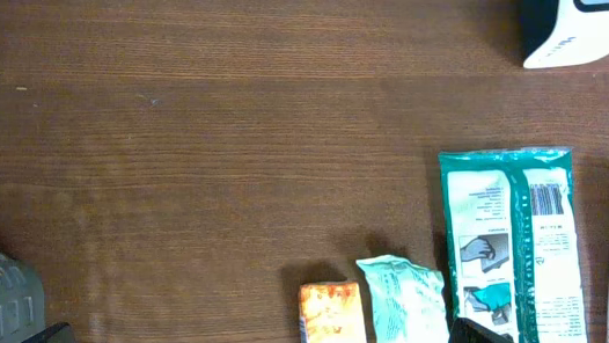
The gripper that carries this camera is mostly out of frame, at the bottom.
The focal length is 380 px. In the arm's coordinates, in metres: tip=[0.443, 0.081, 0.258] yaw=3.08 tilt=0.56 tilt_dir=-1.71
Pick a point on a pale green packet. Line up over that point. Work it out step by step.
Pale green packet: pixel (409, 312)
Where the gripper would land: (251, 272)
Offset right in the image ≈ 0.134 m
Offset up in the image ≈ -0.031 m
Image right, in the arm's axes = (cos(yaw), sin(yaw)) = (cos(3.08), sin(3.08)) = (-0.998, 0.062)
Image up, in the arm's axes = (-sin(yaw), cos(yaw)) = (-0.062, -0.998)
Move = offset right · image right + offset up · image up = 0.134 · (-0.998, 0.062) + (-0.031) · (-0.062, -0.998) = (-0.132, 0.039) m
Goal = tip + move = (0.443, 0.081) + (-0.132, 0.039) = (0.311, 0.120) m
Distance to move = √((-0.132)² + 0.039²) = 0.138 m
Lined up before moving (within 0.02 m)? 0.138 ≥ 0.02, so no
